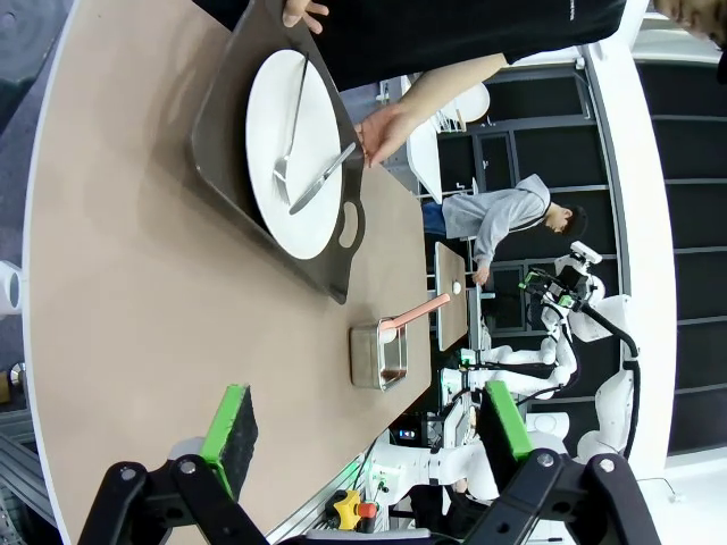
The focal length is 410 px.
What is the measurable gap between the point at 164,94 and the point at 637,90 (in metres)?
4.57

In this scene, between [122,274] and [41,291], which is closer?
[41,291]

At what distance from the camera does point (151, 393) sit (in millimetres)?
302

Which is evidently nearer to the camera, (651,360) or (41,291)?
(41,291)

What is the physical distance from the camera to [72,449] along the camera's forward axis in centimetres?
22.1

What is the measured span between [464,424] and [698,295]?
9.035 ft

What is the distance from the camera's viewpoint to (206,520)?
7.9 cm

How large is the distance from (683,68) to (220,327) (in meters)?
5.03

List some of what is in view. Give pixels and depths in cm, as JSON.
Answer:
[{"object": "plate", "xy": [301, 136], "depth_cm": 51.0}, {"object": "pan", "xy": [377, 355], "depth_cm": 65.7}, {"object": "table", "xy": [138, 285], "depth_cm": 29.9}]

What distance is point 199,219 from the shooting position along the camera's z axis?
37.2 cm

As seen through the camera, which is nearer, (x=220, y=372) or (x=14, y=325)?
(x=220, y=372)

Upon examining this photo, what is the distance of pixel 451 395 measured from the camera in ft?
7.16

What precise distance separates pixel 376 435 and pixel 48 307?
0.68 m

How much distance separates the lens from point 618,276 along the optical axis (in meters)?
3.60

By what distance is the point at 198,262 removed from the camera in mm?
369

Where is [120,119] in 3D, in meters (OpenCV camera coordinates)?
(-0.196, -0.130, 0.280)

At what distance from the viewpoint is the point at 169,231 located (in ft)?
1.10

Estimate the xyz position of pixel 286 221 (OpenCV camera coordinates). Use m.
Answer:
(-0.088, -0.067, 0.478)
